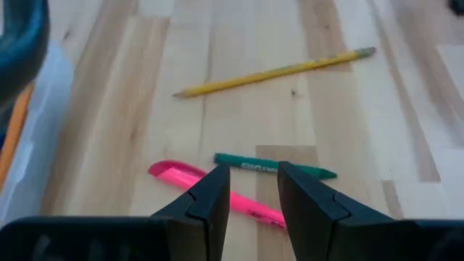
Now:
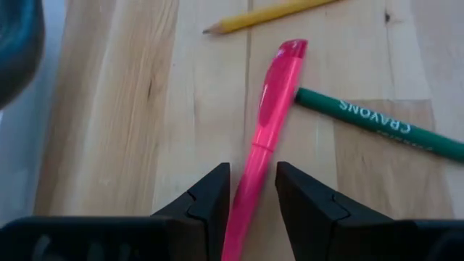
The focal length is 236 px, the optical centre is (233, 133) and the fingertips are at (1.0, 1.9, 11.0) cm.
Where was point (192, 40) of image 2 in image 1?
[165, 101]
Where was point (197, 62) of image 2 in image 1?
[167, 116]
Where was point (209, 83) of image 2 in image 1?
[174, 132]
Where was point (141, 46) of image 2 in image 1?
[128, 103]
